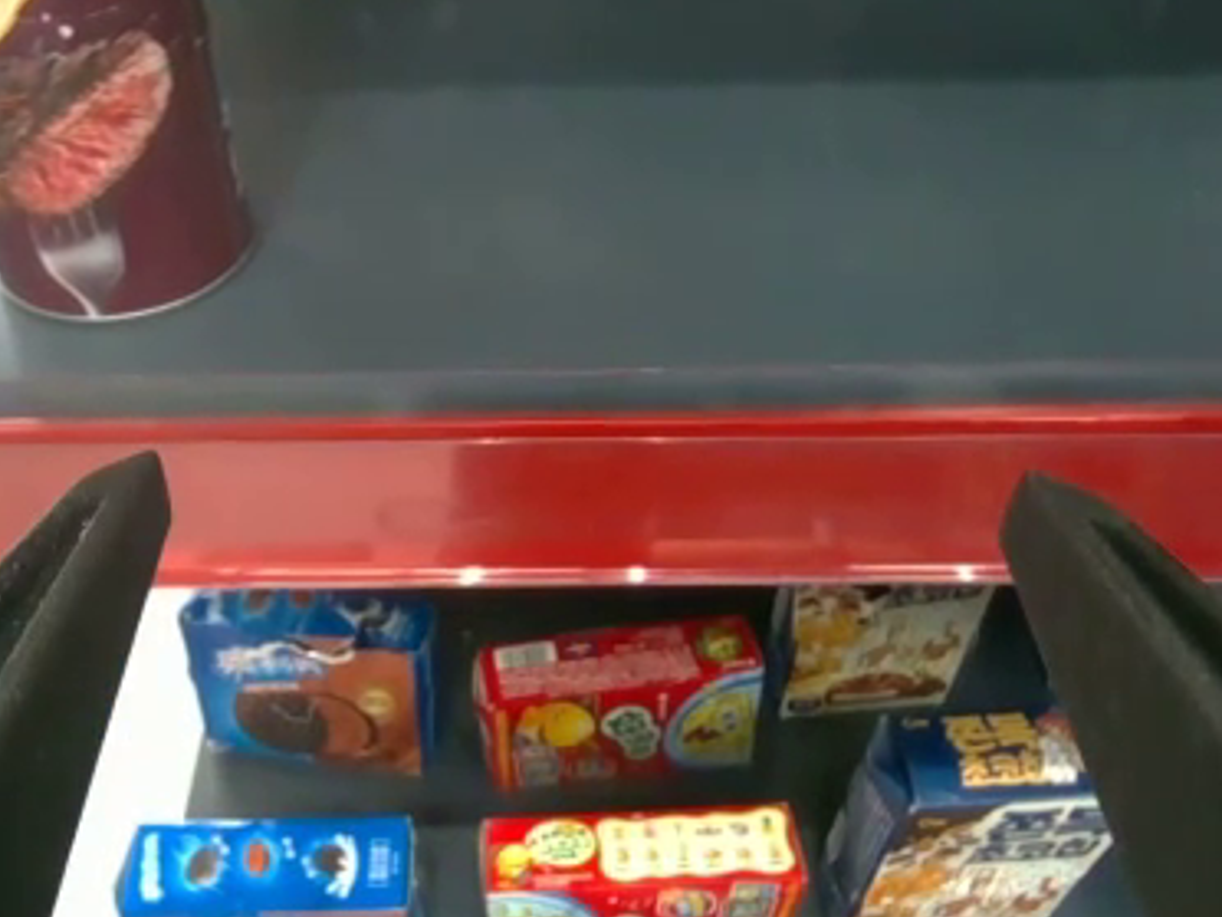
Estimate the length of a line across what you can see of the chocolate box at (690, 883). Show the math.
True span ≈ 14.0 cm
Endpoints: (486, 895), (801, 878)
Span in the image = √((801 − 486)² + (895 − 878)²) = 315 px
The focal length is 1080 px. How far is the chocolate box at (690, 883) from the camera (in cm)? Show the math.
Distance from the camera = focal length × true span / span in the image = 1080 × 14.0 / 315 = 48.0 cm
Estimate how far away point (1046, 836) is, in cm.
45.3
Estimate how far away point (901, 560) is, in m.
0.247
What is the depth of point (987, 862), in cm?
46.7
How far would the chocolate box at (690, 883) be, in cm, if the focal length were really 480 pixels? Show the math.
Distance from the camera = focal length × true span / span in the image = 480 × 14.0 / 315 = 21.3 cm
